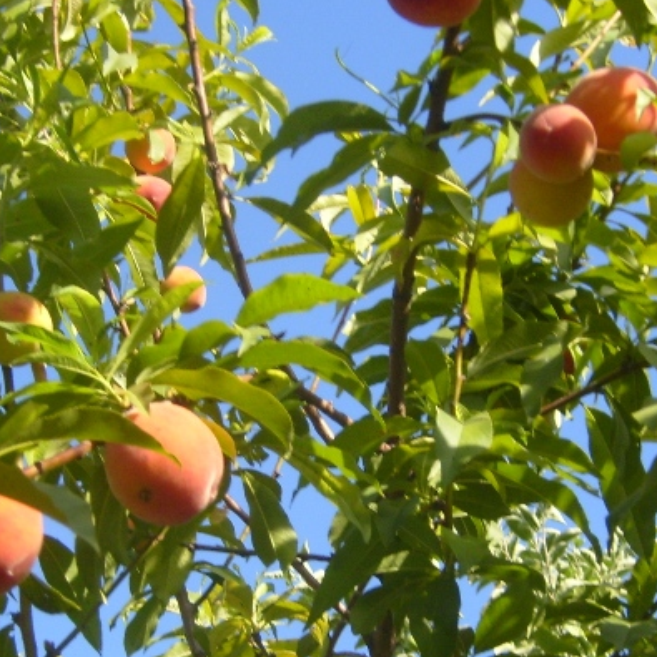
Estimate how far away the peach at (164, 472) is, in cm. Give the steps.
Opposite edges: (164, 401), (164, 526)
Real size ≈ 6.8 cm
Size in pixels = 526 - 401 = 125 px
Focal length ≈ 1530 px
Depth = focal length * real size / size in pixels = 1530 * 6.8 / 125 = 83.2 cm
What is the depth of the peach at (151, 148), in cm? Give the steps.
Opposite edges: (125, 150), (176, 150)
Real size ≈ 6.7 cm
Size in pixels = 176 - 125 = 51 px
Depth = focal length * real size / size in pixels = 1530 * 6.7 / 51 = 201.0 cm
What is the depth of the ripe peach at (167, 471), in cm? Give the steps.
Opposite edges: (164, 401), (164, 526)
Real size ≈ 6.8 cm
Size in pixels = 526 - 401 = 125 px
Depth = focal length * real size / size in pixels = 1530 * 6.8 / 125 = 83.2 cm
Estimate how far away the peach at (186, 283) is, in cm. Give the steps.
Opposite edges: (171, 269), (202, 307)
Real size ≈ 6.6 cm
Size in pixels = sqrt((202 - 171)^2 + (307 - 269)^2) = 49 px
Depth = focal length * real size / size in pixels = 1530 * 6.6 / 49 = 206.1 cm
